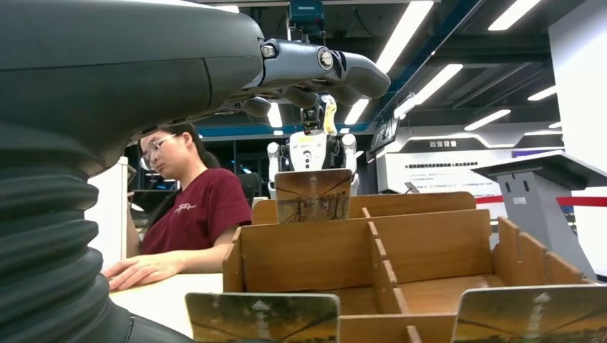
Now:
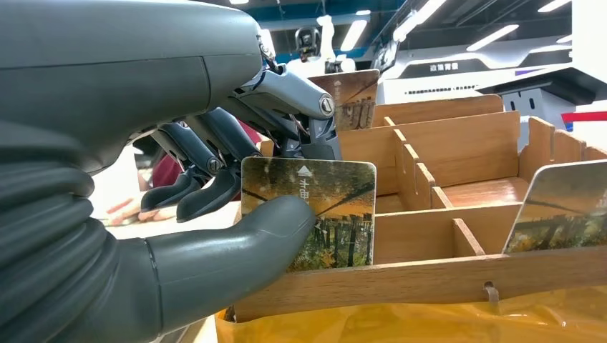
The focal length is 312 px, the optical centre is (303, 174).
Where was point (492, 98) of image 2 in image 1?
[464, 195]
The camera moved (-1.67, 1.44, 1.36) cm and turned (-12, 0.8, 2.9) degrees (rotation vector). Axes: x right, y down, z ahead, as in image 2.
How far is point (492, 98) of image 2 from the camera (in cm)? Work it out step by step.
Same point in image 1: (464, 195)
Lens distortion: small
Without the rotation = (464, 195) rotated by (12, -0.8, -2.9) degrees = (459, 121)
Disparity in x = 459 - 492 = -33 px
Pixels from centre = 459 - 303 = 156 px
Depth = (focal length * move right - pixels from centre * move ahead) / disparity = (312 * (-1.67) - 156 * 1.36) / (-33) = (-521.04 - 212.16) / (-33) = -733.2 / (-33) = 22.2 cm
